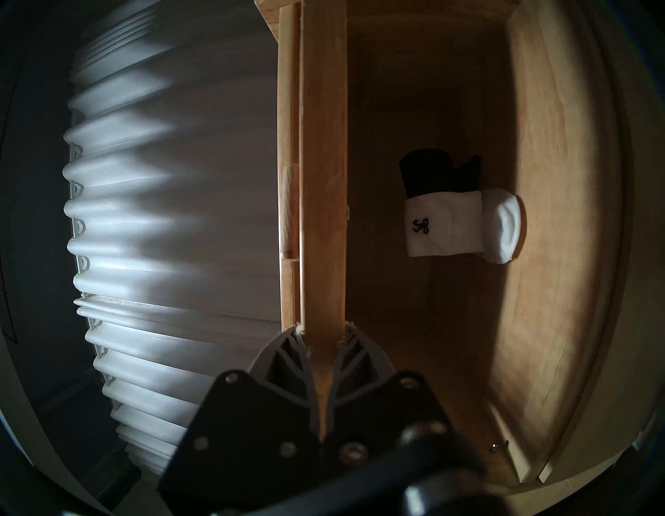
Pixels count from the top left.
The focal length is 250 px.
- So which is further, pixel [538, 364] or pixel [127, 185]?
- Pixel [127, 185]
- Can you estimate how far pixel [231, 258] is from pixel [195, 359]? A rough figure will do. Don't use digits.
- Fifty-nine centimetres
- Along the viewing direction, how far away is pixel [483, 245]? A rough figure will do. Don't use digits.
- Twenty-five centimetres
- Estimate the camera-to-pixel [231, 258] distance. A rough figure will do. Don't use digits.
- One hundred fourteen centimetres
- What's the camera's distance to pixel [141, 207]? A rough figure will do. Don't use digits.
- One hundred nineteen centimetres
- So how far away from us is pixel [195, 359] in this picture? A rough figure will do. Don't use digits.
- One hundred twenty-four centimetres
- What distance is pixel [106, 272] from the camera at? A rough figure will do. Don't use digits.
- One hundred twenty-nine centimetres
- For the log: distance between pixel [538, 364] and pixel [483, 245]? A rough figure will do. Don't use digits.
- Thirteen centimetres
